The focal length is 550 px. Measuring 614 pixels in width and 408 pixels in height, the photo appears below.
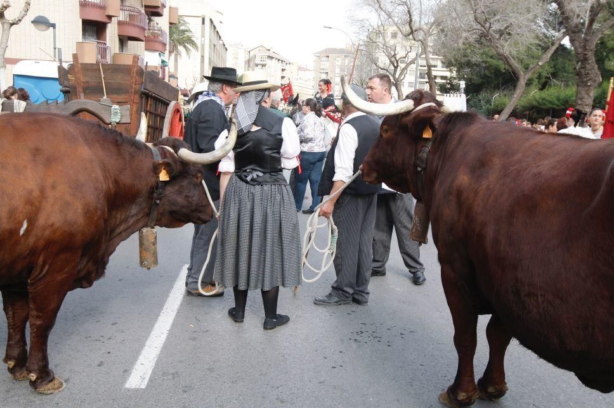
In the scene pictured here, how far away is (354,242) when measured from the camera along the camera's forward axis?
519cm

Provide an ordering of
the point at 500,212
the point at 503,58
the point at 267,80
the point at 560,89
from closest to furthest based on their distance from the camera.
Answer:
the point at 500,212, the point at 267,80, the point at 503,58, the point at 560,89

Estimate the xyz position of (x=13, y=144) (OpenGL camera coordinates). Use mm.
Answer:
(-1633, 330, -3055)

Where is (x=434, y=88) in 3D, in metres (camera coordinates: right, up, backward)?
(6.31, 5.71, -27.08)

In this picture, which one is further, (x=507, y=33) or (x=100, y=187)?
(x=507, y=33)

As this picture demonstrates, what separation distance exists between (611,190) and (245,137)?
2814 mm

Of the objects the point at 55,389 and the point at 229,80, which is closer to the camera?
the point at 55,389

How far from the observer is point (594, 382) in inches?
96.3

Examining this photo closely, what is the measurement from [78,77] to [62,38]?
24.8m

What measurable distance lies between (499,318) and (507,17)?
2238 centimetres

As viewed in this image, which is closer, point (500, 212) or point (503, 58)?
point (500, 212)

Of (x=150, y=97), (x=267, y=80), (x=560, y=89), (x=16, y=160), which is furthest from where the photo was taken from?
(x=560, y=89)

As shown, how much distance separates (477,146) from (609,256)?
1.09 m

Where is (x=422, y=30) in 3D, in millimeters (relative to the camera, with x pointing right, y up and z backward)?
(6721, 10109, -31859)

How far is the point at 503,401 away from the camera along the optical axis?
139 inches

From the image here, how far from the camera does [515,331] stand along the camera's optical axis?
2.58m

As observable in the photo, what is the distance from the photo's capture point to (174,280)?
5809mm

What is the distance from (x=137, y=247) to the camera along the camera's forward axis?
707cm

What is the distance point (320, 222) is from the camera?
31.0 ft

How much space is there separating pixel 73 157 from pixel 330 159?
252 centimetres

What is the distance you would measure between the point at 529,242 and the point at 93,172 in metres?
2.54

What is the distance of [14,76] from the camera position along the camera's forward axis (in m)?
18.5

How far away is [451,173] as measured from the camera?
3098 mm
